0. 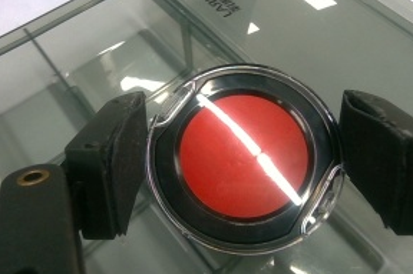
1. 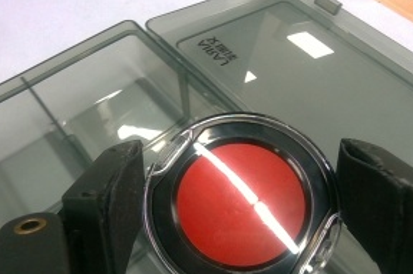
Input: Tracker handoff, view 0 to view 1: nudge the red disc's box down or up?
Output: down
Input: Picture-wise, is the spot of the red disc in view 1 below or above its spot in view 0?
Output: below
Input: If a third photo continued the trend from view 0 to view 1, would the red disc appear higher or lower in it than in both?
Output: lower
